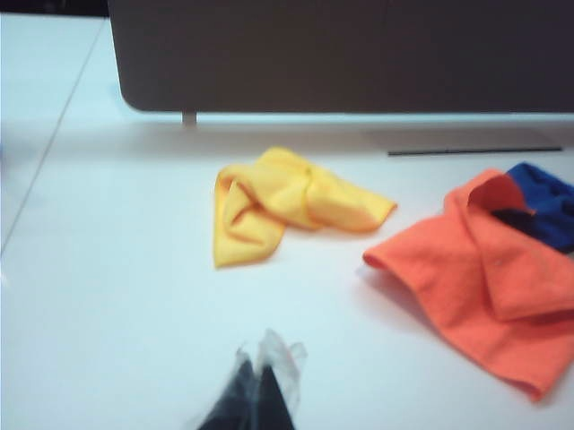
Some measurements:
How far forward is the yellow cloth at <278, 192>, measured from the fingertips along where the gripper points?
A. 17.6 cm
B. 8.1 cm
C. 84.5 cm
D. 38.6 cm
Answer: D
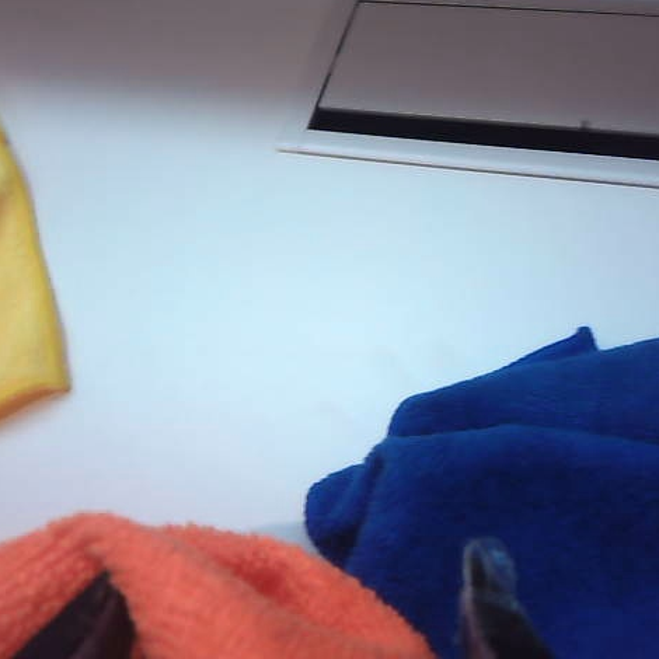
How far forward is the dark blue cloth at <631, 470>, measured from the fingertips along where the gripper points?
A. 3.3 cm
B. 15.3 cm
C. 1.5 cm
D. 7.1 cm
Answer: D
